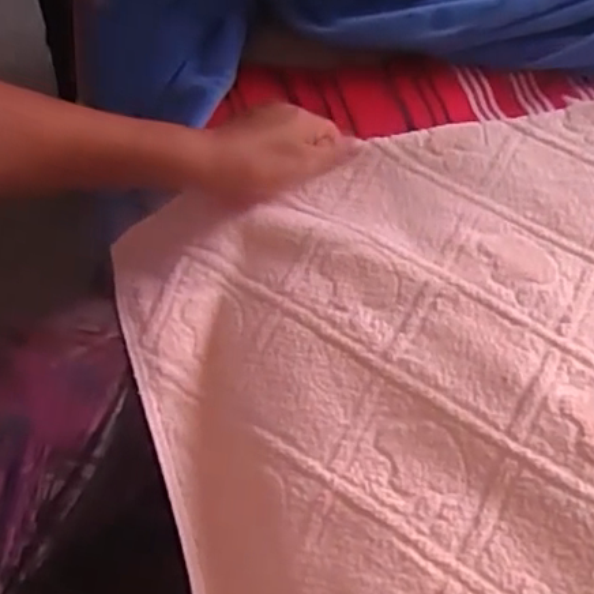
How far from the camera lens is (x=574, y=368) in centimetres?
49.5

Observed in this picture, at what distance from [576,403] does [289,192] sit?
23.6cm

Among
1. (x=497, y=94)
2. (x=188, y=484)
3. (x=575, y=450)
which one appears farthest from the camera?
(x=497, y=94)

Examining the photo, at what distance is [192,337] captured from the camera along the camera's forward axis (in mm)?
544

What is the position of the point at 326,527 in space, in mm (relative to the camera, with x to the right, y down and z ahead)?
(16, 132, 468)

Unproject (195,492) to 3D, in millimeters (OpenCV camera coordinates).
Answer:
(-65, 124, 512)

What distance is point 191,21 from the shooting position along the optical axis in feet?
2.225

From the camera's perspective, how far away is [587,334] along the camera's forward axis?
0.513 m

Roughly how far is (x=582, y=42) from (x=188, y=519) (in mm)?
465

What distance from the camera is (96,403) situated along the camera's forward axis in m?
0.519

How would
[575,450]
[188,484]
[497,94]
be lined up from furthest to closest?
[497,94] > [188,484] > [575,450]

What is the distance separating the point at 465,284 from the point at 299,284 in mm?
109

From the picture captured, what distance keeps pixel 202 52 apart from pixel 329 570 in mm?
427

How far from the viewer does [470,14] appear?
636 mm

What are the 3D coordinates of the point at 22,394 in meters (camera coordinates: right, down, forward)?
(-0.179, 0.063, 0.509)

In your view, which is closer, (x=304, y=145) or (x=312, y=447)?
(x=312, y=447)

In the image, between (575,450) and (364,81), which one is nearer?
(575,450)

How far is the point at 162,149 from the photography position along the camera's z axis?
51.0 centimetres

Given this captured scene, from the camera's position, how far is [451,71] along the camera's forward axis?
64.2 centimetres

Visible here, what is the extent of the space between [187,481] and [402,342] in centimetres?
16.4

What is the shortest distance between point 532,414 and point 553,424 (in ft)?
0.041

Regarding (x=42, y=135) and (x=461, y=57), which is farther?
(x=461, y=57)

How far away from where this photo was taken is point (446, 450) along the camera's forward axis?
47.8 centimetres
